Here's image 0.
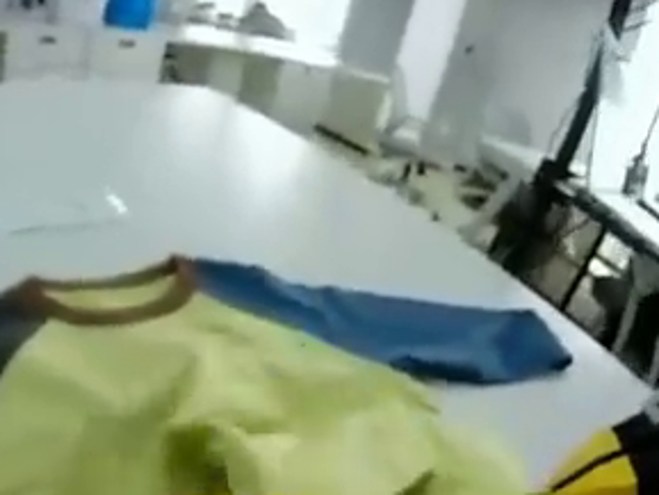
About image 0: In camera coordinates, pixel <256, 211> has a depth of 0.54 meters.
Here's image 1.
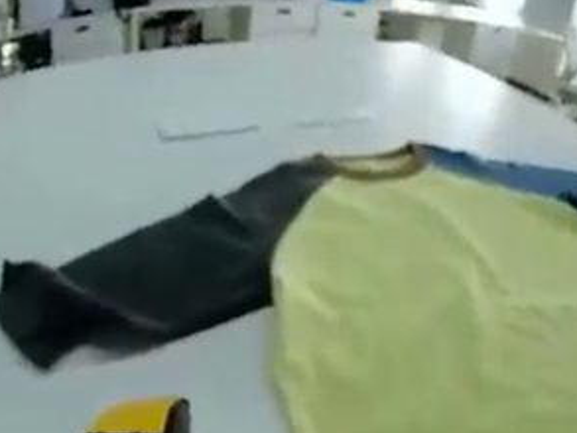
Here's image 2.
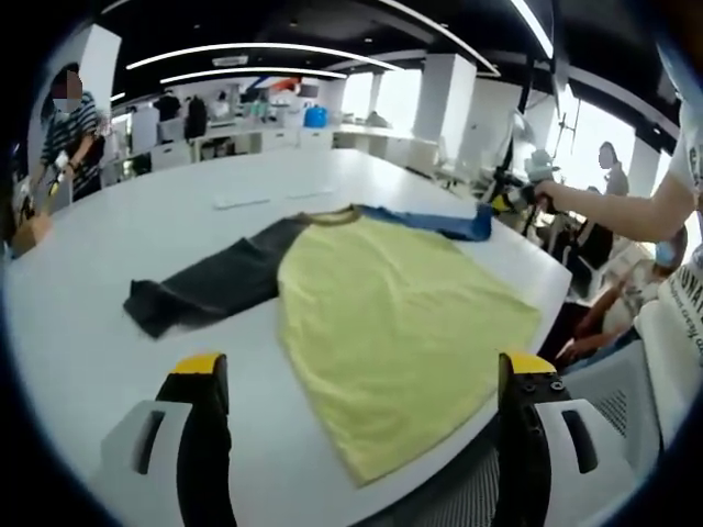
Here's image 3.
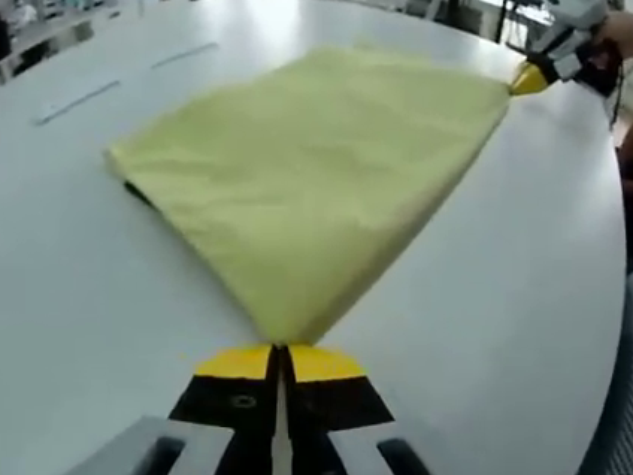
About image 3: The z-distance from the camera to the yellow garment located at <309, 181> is 0.19 meters.
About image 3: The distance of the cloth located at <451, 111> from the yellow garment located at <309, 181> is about 0.17 meters.
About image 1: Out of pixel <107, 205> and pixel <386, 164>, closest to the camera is pixel <107, 205>.
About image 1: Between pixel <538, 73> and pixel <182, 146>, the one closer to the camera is pixel <182, 146>.
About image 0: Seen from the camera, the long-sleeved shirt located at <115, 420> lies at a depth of 0.23 meters.
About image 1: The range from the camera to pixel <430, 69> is 0.88 meters.
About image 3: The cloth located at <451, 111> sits 0.26 meters from the camera.
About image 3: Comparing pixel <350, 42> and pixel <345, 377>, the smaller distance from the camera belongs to pixel <345, 377>.
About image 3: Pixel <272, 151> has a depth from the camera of 0.21 meters.
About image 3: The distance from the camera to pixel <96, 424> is 0.10 meters.
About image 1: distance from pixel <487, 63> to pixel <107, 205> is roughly 3.10 meters
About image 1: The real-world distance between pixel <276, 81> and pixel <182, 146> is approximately 0.29 meters.
